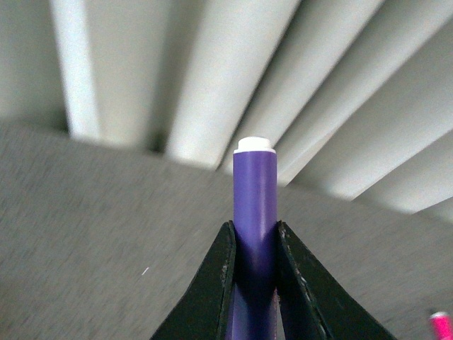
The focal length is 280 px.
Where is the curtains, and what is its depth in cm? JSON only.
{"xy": [213, 64], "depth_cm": 26.4}
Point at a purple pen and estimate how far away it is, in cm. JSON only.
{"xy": [255, 199], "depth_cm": 9.1}
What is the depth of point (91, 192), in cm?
30.6
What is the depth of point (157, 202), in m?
0.325
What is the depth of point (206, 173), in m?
0.372
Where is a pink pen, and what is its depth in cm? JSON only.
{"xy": [440, 326], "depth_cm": 35.5}
